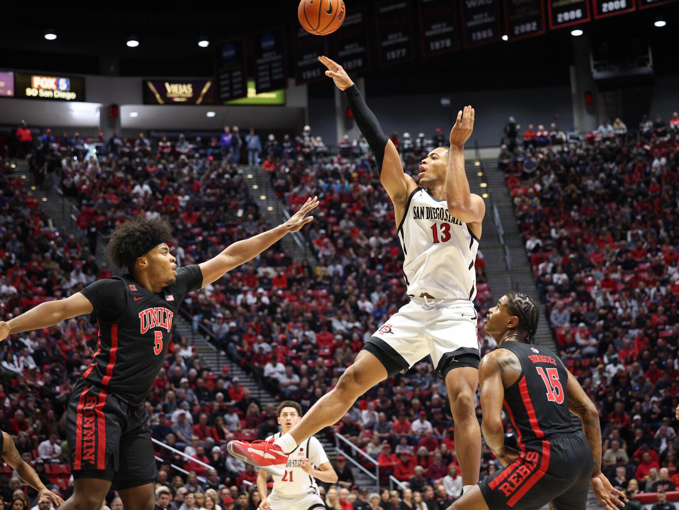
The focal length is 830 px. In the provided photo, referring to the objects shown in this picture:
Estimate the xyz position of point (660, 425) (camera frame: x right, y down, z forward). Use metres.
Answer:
(6.61, 3.50, 16.83)

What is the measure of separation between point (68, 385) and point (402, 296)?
29.6 ft

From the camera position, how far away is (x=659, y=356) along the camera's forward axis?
18.4m

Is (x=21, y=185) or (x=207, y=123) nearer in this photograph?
(x=21, y=185)

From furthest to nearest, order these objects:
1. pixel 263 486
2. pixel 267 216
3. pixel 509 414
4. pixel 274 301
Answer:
1. pixel 267 216
2. pixel 274 301
3. pixel 263 486
4. pixel 509 414

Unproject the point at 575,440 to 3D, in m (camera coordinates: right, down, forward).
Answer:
(1.37, 1.08, 4.78)

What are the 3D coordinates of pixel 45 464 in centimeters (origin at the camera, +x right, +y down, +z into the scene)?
(-475, 339, 1349)

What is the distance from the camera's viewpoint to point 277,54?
25145 millimetres

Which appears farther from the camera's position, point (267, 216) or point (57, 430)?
point (267, 216)

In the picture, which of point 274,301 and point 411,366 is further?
point 274,301

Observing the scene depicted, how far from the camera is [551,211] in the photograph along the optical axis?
25.3 meters

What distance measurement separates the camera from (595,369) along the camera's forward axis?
61.8ft

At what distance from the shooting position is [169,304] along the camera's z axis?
18.2 feet

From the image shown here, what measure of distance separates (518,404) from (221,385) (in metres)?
13.3

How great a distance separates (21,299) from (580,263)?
14.3 meters

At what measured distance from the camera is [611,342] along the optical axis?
764 inches

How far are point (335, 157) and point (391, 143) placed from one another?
74.7ft

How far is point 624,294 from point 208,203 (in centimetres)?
1234

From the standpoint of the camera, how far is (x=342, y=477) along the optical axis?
589 inches

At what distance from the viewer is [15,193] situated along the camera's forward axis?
76.3 ft

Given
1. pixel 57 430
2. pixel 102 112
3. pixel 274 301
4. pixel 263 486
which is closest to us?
pixel 263 486

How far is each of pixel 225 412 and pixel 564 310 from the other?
941 centimetres

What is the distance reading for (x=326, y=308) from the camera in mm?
20989
